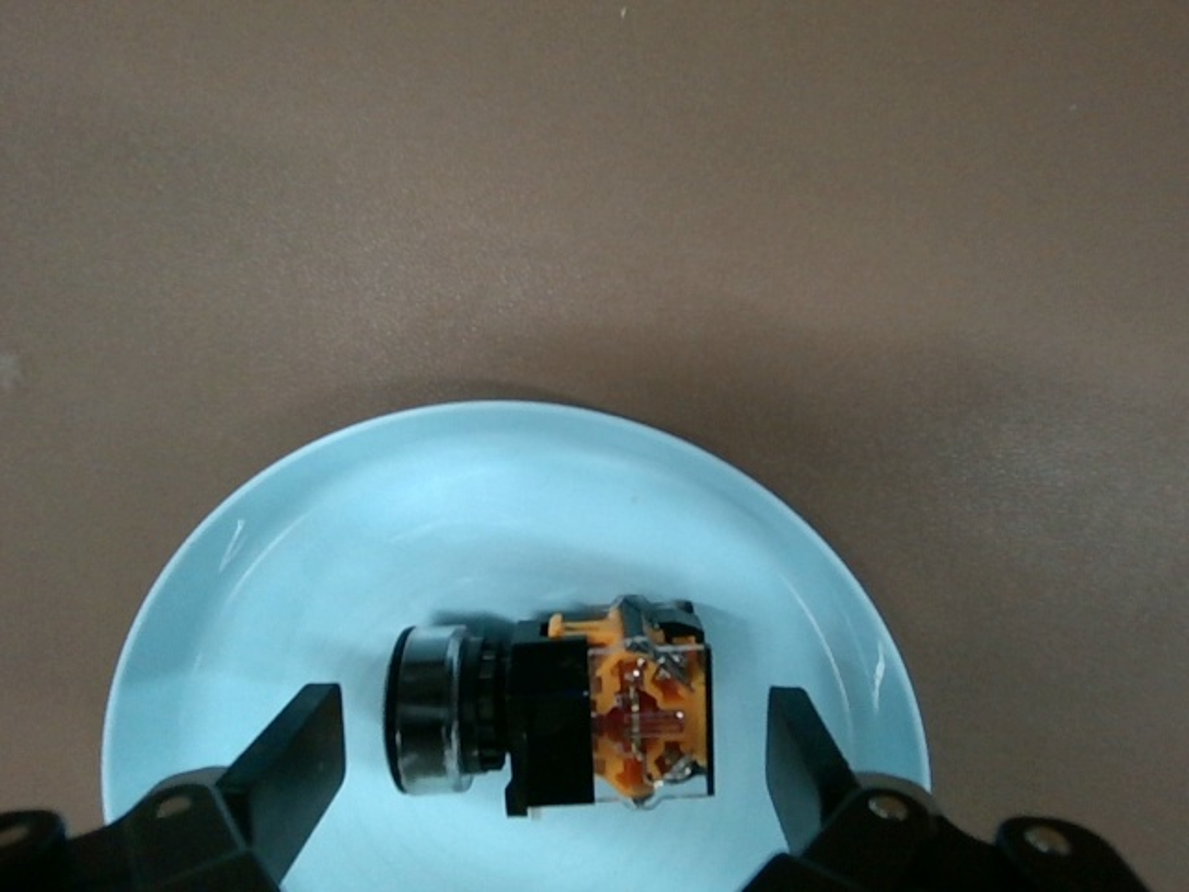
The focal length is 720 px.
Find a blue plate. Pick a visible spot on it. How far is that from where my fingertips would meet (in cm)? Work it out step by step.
Where the fingertips would meet: at (555, 726), depth ~ 16.4 cm
Blue plate: at (506, 510), depth ~ 16.4 cm
Forward = object depth - fingertip depth = 16.4 - 16.4 = 0.0 cm
Right of the fingertips ~ -1.1 cm
Down from the fingertips ~ -4.9 cm
Straight-line distance = sqrt(forward**2 + right**2 + down**2) = sqrt(0.0**2 + (-1.1)**2 + (-4.9)**2) = 5.0 cm
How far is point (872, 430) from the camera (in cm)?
16.3
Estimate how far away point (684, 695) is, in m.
0.15
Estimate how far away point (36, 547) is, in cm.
17.6
